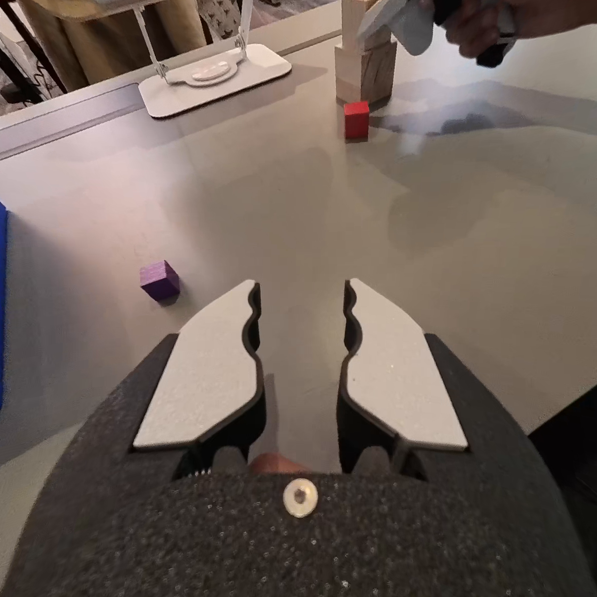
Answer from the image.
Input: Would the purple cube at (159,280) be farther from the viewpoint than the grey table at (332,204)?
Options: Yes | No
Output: No
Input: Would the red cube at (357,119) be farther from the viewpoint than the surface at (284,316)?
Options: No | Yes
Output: Yes
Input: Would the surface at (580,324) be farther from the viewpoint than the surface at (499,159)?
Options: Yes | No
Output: No
